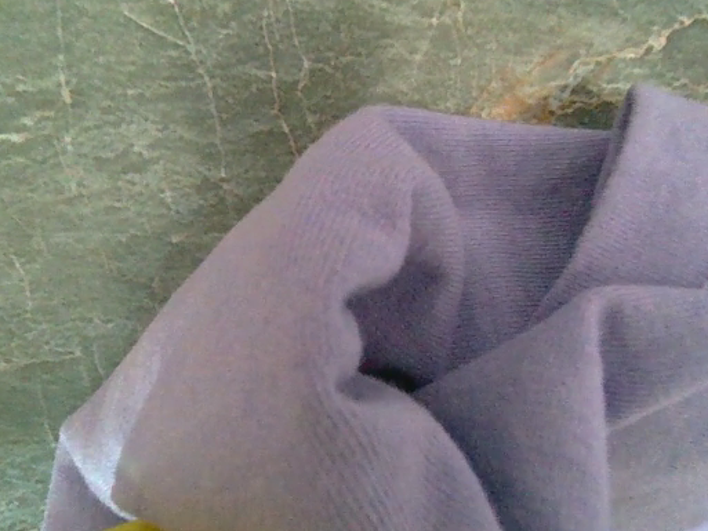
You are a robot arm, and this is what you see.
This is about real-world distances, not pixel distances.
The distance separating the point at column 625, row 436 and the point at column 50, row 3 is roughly 109mm.
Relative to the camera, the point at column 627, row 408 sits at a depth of 84mm.
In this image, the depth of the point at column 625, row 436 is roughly 94mm.
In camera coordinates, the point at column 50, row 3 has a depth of 68mm.
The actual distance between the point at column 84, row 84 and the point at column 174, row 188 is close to 18mm.
